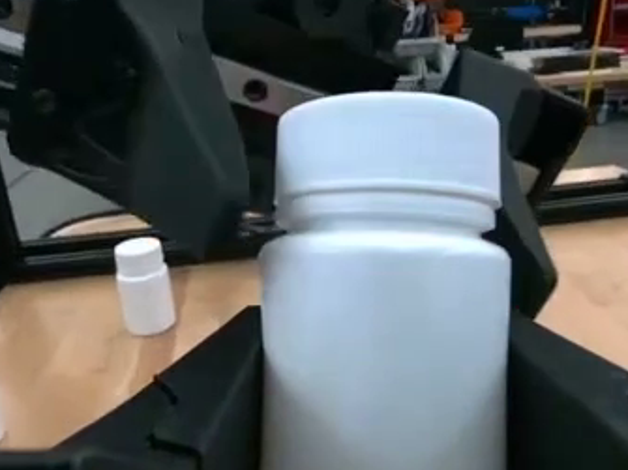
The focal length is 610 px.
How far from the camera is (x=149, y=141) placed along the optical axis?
0.10 metres

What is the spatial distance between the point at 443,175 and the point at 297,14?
0.322 ft

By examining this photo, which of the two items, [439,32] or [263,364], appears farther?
[439,32]

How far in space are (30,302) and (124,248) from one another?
0.15m

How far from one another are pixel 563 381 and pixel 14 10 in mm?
134

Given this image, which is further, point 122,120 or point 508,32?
point 508,32

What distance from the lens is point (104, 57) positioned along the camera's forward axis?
0.13 metres

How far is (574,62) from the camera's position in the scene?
225.3 centimetres

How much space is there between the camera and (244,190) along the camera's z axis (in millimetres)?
85

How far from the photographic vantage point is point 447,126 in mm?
82

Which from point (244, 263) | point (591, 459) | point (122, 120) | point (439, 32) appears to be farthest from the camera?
point (439, 32)

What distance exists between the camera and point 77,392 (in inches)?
16.55

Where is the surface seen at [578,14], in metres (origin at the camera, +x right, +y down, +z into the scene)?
(2.008, -1.683, 4.567)

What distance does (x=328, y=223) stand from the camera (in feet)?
0.27

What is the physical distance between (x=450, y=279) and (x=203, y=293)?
0.49 m

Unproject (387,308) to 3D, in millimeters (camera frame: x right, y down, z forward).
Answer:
(9, 9, 78)

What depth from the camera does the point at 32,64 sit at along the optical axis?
0.414 ft

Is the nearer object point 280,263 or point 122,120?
point 280,263

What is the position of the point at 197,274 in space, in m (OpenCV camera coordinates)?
(-0.114, 0.038, 0.594)

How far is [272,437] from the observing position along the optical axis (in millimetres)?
85

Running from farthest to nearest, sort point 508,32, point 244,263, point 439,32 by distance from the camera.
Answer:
point 508,32, point 439,32, point 244,263

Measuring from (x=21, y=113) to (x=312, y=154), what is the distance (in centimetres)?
8.0

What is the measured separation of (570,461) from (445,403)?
0.052 feet
